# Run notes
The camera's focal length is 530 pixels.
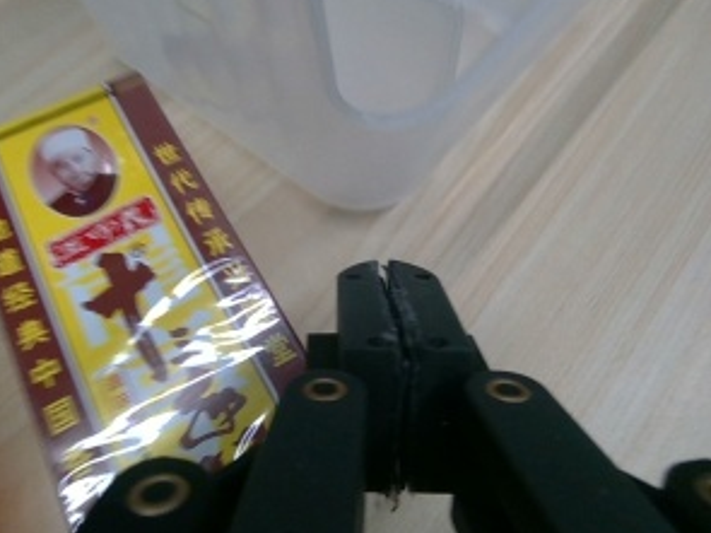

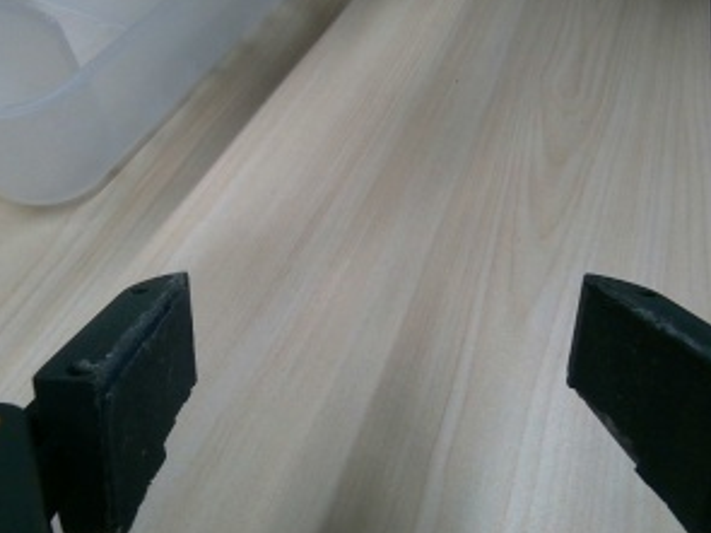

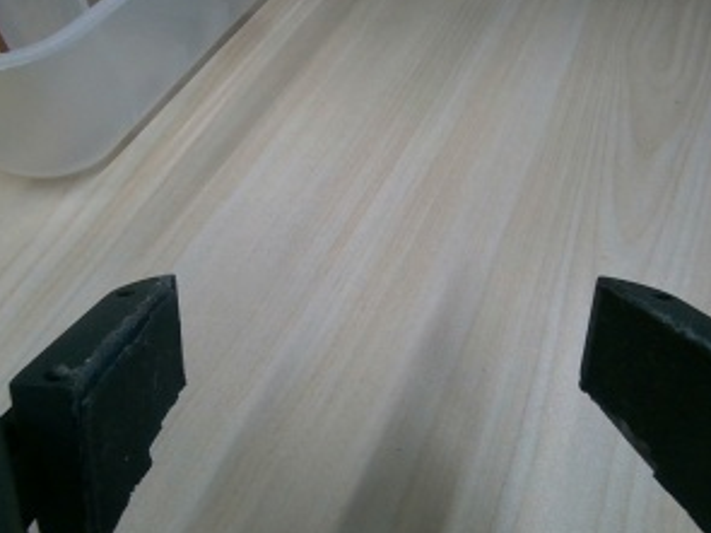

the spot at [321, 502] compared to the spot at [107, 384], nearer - the spot at [107, 384]
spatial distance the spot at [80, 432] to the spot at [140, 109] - 13.0cm
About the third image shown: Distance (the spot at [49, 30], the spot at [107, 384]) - 11.6cm
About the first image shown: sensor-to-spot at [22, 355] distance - 12.0cm
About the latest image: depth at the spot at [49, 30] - 13.6cm
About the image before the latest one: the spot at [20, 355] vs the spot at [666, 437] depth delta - 7.8cm
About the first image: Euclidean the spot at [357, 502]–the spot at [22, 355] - 10.4cm
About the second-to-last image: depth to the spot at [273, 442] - 14.9cm
